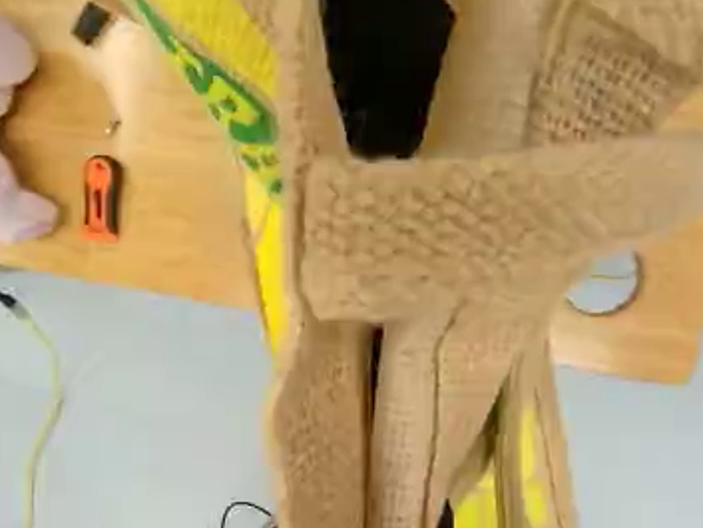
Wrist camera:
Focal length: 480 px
(1) I'd like the distance from the camera to the spot at pixel [94, 264]. Give it in centimetres.
Solution: roughly 64 cm
(2) Ranking the spot at pixel [66, 102] and the spot at pixel [120, 309] by distance from the camera, which comes out farther?
Solution: the spot at pixel [120, 309]
(3) What depth does the camera see the spot at pixel [64, 453] at in centimetres?
Solution: roughly 149 cm
(4) What's the camera's distance to the spot at pixel [580, 467] in centimetres?
Solution: roughly 111 cm
(5) Next, the distance between the spot at pixel [120, 309] and the spot at pixel [64, 453]. Give it in centimetres.
Solution: roughly 53 cm
(6) Please estimate how far the spot at pixel [66, 102] lies from the spot at pixel [94, 264]. Give it in centimetres.
Solution: roughly 20 cm
(7) What's farther from the viewpoint: the spot at pixel [166, 94] or the spot at pixel [216, 369]?
Solution: the spot at pixel [216, 369]
